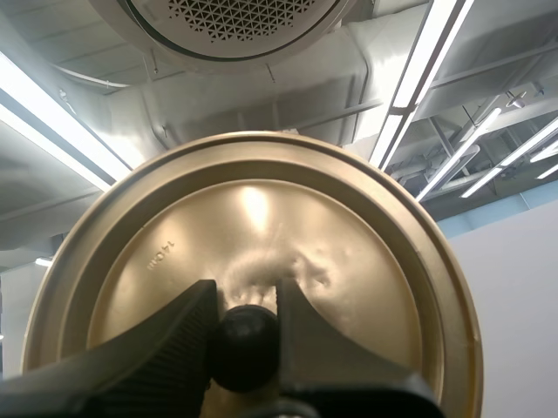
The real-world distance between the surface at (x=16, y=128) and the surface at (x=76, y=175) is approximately 2.4 feet.
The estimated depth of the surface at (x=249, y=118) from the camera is 7.1 feet.
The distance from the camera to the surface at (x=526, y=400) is 1.7 feet.
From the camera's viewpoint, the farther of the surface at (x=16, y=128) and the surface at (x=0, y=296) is the surface at (x=0, y=296).
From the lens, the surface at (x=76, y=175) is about 7.0 feet away.
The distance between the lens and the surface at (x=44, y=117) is 4.6 feet.
